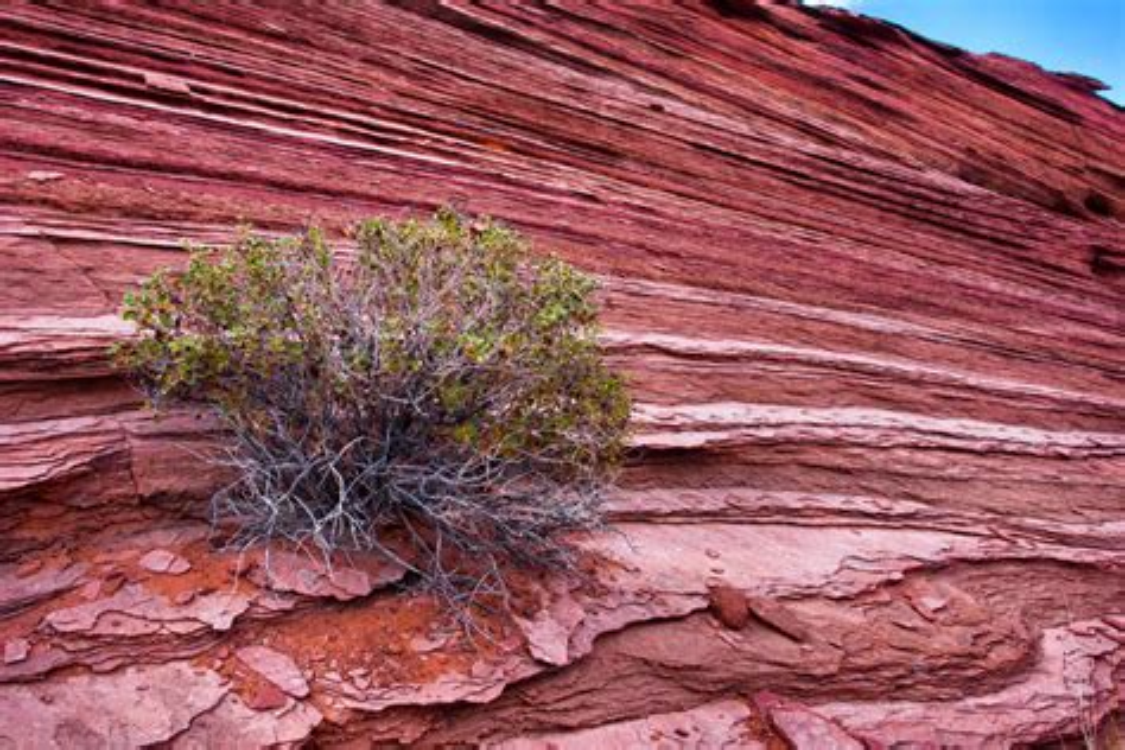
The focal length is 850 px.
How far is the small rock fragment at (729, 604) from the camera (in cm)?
451.2
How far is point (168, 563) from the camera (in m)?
3.65
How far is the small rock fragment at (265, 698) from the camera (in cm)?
322.1
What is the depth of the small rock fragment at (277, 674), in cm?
334.6
